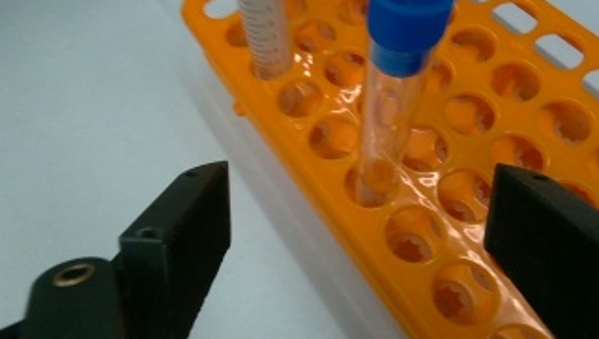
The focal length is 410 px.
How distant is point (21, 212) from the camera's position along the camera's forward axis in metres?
0.217

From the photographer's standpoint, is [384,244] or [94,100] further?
[94,100]

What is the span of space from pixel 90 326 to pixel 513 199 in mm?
80

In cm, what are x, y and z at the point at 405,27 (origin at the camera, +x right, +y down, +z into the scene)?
(1.9, -2.5, 7.0)

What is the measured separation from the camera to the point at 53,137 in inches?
9.20

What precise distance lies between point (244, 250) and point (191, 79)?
0.107 m

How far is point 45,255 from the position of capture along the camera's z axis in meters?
0.203

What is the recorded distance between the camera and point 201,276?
82mm

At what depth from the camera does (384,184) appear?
0.437ft

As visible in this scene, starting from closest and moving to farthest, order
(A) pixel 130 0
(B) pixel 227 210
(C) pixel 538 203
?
(C) pixel 538 203 → (B) pixel 227 210 → (A) pixel 130 0

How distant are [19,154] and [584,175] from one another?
0.890 ft

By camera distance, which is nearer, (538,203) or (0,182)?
(538,203)

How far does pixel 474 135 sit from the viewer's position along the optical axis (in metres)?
0.145

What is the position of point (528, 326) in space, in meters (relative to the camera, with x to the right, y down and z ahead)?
(0.065, 0.045, 0.113)

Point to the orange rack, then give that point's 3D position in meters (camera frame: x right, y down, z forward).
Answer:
[528,120], at (0.081, -0.017, 0.139)

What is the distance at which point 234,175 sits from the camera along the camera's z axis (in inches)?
8.06

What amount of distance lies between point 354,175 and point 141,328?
0.091 metres

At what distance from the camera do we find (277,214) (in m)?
0.192
